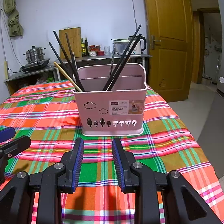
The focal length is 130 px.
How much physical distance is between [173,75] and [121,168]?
1.847m

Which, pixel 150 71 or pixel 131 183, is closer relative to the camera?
pixel 131 183

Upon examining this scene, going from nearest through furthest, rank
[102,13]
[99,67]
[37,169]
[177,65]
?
[37,169]
[99,67]
[102,13]
[177,65]

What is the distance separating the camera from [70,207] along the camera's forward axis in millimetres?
137

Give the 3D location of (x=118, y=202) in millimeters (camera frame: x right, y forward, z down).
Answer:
(13, 149, 131)

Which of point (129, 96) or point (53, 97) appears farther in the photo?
point (53, 97)

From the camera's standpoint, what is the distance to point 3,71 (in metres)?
1.042

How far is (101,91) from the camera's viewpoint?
225mm

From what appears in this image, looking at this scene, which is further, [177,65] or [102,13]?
[177,65]

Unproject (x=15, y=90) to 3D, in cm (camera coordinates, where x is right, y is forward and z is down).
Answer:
(-126.4, 127.9, -29.1)

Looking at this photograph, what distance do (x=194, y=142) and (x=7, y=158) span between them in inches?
13.41

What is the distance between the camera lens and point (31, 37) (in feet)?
4.216

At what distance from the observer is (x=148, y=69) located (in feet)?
4.993

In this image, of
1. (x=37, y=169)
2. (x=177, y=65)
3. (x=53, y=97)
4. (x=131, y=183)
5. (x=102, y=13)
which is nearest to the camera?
(x=131, y=183)

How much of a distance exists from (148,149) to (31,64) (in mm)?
1495

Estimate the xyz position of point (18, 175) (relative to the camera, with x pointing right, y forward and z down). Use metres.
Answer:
(-0.057, 0.055, 0.040)

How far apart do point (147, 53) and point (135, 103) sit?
1.444m

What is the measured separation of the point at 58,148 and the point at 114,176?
0.447 feet

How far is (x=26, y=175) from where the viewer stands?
2.24 inches

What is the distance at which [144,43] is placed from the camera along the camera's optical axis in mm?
1255

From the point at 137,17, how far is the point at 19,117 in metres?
1.891

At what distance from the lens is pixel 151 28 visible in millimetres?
1229

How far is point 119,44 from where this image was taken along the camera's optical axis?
1.437 m
